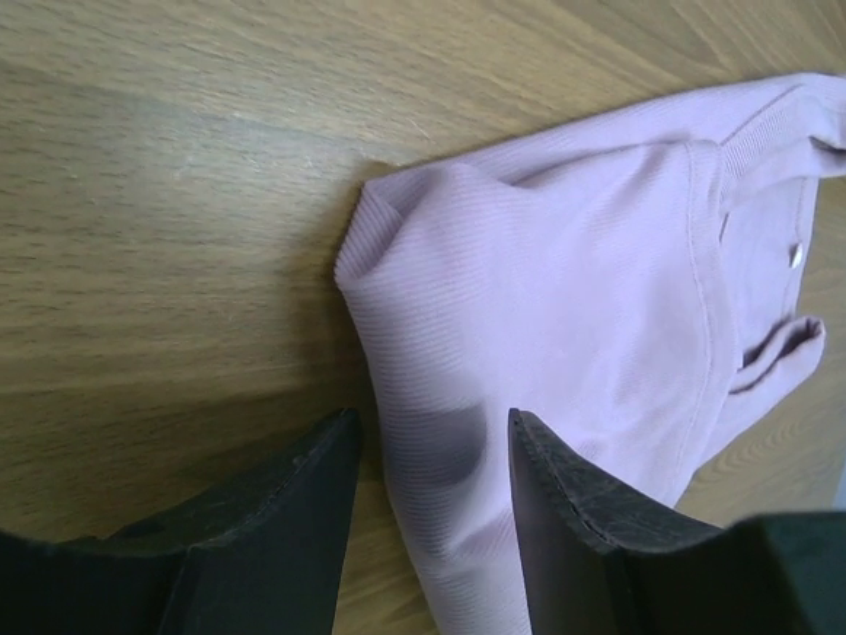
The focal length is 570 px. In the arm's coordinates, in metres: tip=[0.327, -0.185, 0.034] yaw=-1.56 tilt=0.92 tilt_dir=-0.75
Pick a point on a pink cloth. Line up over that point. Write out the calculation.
Pink cloth: at (591, 275)
Going straight down, the gripper lands at: (433, 419)
Gap right in the image ≈ 0.079 m
Gap up in the image ≈ 0.030 m
Image right, in the arm's axes = (cos(yaw), sin(yaw)) = (cos(-1.56), sin(-1.56)) = (0.011, -1.000)
Image up, in the arm's axes = (-sin(yaw), cos(yaw)) = (1.000, 0.011)
Move = gap right × image right + gap up × image up = 0.079 × (0.011, -1.000) + 0.030 × (1.000, 0.011) = (0.031, -0.079) m
Target = tip + move = (0.327, -0.185) + (0.031, -0.079) = (0.358, -0.264) m
Length of the move = √(0.031² + (-0.079)²) = 0.085 m
Already lined up (within 0.02 m)? 0.085 ≥ 0.02, so no
